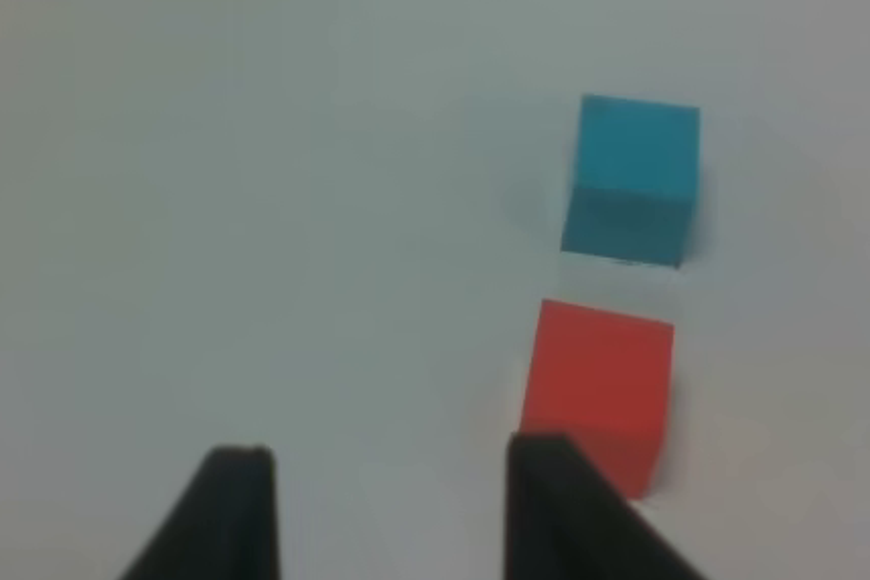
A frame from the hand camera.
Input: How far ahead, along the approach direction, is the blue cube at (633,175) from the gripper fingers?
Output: The approach depth from the fingertips to the blue cube at (633,175) is about 27.6 cm.
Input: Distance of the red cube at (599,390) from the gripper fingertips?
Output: From the end effector fingertips to the red cube at (599,390) it is 24.4 cm.
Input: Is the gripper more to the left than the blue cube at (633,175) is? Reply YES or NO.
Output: YES
